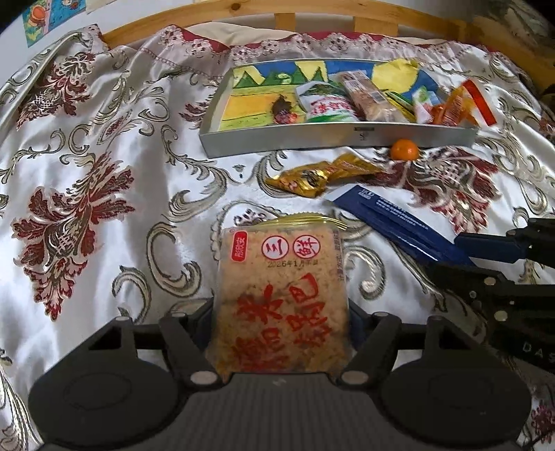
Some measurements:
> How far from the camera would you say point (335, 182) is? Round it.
23 cm
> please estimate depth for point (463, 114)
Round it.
22 cm
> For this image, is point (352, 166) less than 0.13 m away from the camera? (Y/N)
N
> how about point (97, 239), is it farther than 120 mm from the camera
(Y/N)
Y
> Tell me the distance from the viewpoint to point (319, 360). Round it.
11 cm
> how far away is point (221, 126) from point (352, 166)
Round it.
19 cm
